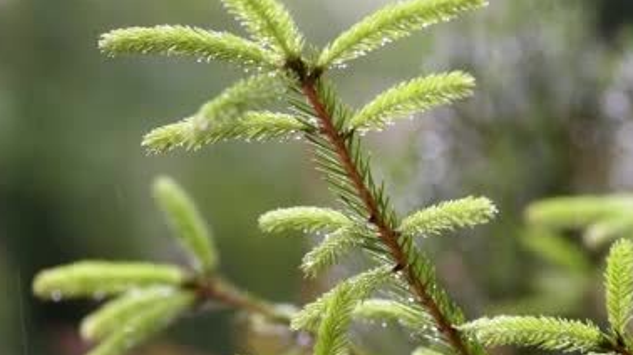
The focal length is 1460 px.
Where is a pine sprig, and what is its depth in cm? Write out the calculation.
Position in the image: (186, 44)
Endpoints: (101, 37), (277, 59)
Size in pixels = sqrt((277 - 101)^2 + (59 - 37)^2) = 177 px
True size: about 5.3 cm
Distance = focal length * true size / size in pixels = 1460 * 5.3 / 177 = 43.7 cm
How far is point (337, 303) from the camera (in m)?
0.451
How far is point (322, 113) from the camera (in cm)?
44.8
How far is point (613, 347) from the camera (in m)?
0.453
